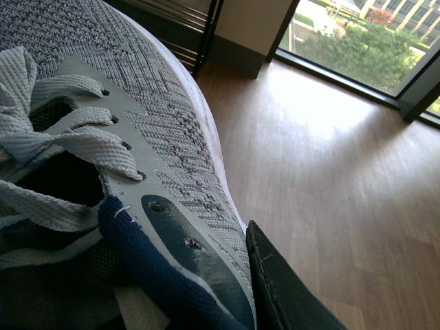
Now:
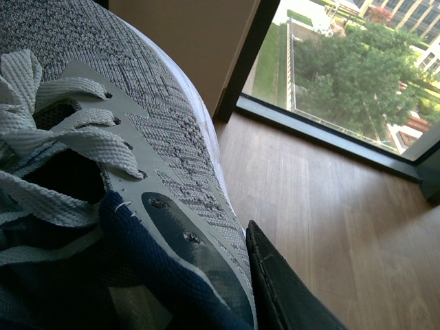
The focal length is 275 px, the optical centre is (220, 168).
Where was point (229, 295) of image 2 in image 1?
on the gripper
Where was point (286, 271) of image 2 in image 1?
on the gripper
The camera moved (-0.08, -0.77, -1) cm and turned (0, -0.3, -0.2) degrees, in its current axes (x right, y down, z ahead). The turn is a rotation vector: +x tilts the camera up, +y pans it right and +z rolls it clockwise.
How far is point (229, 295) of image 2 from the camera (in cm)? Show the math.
Match in image 1: it moves with the camera, so can't triangulate
Depth ≈ 6.3 cm
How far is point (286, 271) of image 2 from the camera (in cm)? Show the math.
Match in image 1: it moves with the camera, so can't triangulate
Depth ≈ 7.1 cm
